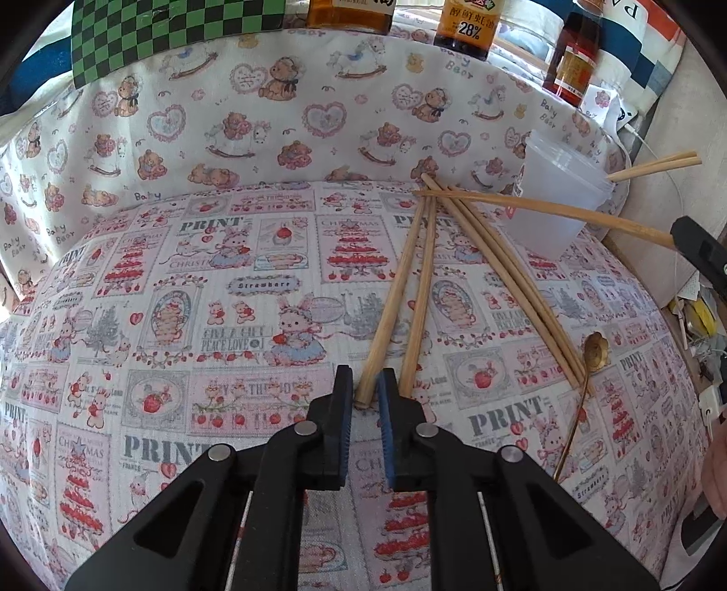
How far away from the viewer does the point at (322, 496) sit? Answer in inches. about 3.8 in
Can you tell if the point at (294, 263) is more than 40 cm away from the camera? nope
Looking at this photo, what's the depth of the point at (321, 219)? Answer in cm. about 20.8 cm
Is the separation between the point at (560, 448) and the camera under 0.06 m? nope
